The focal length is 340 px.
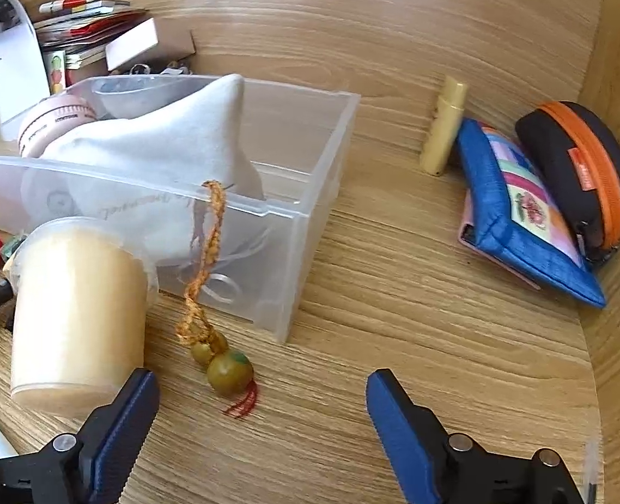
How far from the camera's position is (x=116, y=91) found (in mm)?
259

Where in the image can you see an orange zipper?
(599, 161)

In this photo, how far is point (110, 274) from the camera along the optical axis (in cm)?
10.7

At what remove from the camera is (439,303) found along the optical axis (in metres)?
0.198

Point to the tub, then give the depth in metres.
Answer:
[76,309], 0.093 metres

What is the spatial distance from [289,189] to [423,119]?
0.611 ft

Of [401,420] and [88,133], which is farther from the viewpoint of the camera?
[88,133]

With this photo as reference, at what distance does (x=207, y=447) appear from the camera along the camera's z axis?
115 mm

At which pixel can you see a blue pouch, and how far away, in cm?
(524,222), 18.4 cm

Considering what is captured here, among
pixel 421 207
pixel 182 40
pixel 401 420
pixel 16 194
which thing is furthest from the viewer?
pixel 182 40

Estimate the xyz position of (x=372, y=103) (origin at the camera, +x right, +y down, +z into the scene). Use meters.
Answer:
(0.071, -0.161, 0.337)

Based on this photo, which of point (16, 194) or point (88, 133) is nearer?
point (88, 133)

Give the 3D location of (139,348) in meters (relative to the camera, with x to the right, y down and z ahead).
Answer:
(-0.065, 0.036, 0.113)

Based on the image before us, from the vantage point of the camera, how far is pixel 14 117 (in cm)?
17.6

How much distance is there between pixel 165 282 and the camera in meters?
0.165

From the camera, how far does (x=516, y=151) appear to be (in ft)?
0.798

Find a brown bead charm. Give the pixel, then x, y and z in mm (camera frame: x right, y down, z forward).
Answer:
[229,369], at (-32, 47, 127)

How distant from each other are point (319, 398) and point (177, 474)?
0.071m

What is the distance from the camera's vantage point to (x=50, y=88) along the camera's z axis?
0.257 meters

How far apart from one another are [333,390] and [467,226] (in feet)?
0.554
